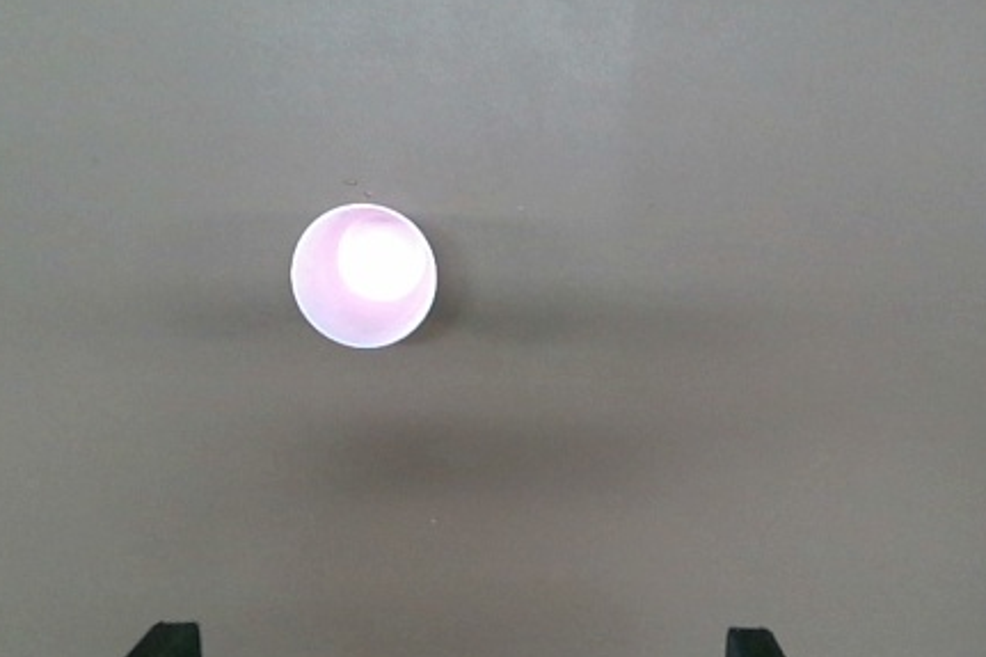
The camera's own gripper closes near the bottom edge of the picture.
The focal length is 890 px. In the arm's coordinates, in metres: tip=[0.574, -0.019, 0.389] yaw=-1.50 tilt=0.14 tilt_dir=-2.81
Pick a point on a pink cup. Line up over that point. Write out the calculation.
Pink cup: at (362, 273)
Spot straight below the gripper: (484, 273)
Offset right in the picture ≈ -0.074 m
Offset up in the picture ≈ 0.003 m
Picture right, in the arm's axes = (cos(yaw), sin(yaw)) = (cos(-1.50), sin(-1.50)) = (0.071, -0.997)
Picture up, in the arm's axes = (-sin(yaw), cos(yaw)) = (0.997, 0.071)
Move = offset right · picture right + offset up · picture up = -0.074 · (0.071, -0.997) + 0.003 · (0.997, 0.071) = (-0.002, 0.074) m
New position = tip + move = (0.574, -0.019) + (-0.002, 0.074) = (0.572, 0.055) m
Distance to move = √((-0.002)² + 0.074²) = 0.074 m
Lined up to begin with (within 0.02 m)? 0.074 ≥ 0.02, so no
